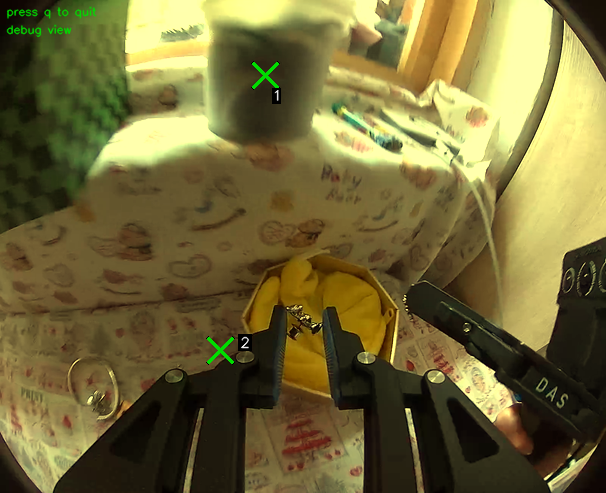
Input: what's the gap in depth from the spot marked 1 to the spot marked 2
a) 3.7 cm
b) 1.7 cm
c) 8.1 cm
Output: c)
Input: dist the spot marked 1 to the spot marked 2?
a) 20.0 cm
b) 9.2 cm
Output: a)
